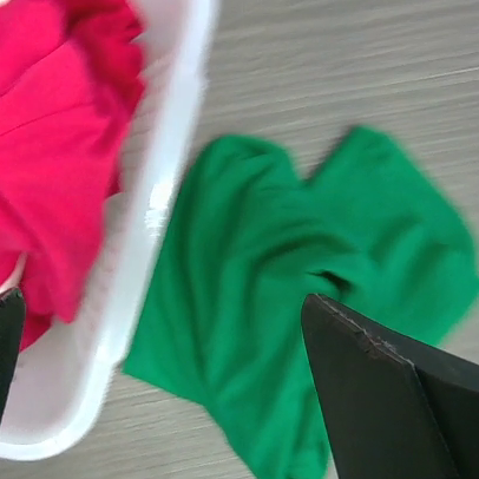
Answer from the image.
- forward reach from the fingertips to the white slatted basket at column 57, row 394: 0.012 m
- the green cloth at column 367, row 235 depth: 0.317 m
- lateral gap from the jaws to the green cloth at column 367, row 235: 0.134 m to the right
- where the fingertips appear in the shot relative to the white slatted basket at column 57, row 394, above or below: above
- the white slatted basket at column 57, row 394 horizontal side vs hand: left
